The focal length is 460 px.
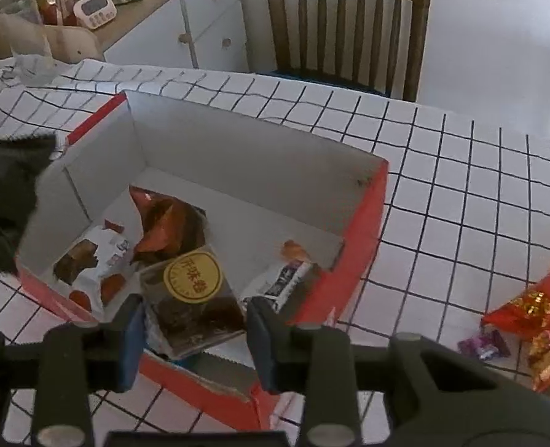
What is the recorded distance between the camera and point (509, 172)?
1.523 ft

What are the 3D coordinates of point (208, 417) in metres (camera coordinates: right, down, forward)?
(-0.045, 0.143, 0.315)

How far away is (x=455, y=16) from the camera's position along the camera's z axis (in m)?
0.986

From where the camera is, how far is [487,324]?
351 mm

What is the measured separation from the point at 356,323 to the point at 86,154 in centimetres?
28.9

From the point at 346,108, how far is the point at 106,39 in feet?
1.437

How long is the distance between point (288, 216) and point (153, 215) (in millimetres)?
129

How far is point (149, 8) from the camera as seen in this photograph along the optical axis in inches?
30.94

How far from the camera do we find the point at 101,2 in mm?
718

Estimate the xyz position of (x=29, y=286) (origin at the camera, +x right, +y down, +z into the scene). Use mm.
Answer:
(-205, 56, 344)

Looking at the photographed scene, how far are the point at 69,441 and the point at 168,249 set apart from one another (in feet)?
1.027

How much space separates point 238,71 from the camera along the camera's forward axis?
1.209 metres

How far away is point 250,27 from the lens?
1.200 m

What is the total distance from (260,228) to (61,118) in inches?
14.14

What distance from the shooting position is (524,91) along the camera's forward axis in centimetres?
105.0

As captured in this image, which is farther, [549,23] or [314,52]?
[314,52]

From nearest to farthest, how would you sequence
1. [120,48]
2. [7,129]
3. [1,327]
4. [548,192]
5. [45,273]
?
[1,327], [45,273], [548,192], [7,129], [120,48]

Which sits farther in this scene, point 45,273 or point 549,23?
point 549,23

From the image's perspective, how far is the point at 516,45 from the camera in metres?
0.973

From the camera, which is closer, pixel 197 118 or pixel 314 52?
pixel 197 118

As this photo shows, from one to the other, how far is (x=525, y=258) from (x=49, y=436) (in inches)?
17.02

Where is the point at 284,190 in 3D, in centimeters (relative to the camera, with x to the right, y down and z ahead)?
(0.9, -2.9, 41.3)

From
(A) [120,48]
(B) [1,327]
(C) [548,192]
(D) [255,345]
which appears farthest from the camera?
(A) [120,48]
